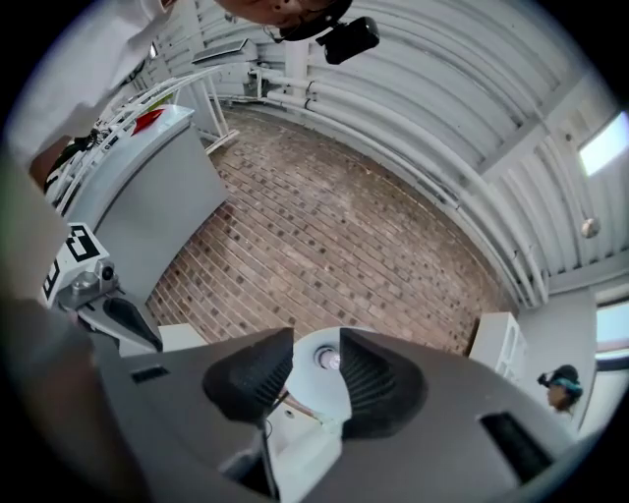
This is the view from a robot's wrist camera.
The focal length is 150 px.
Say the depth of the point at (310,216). The camera's distance to the point at (310,216) comes out to 90.6 cm.
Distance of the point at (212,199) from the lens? In this image, the depth of the point at (212,199) is roughly 72.4 cm.
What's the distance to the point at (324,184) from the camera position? The point at (324,184) appears at a camera distance of 99.6 cm.
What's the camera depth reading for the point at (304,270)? As far as I can tell, the point at (304,270) is 80.7 cm from the camera.
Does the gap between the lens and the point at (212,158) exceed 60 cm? yes
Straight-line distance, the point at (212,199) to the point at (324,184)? Taking depth into account, the point at (212,199) and the point at (324,184) are 73.3 cm apart.
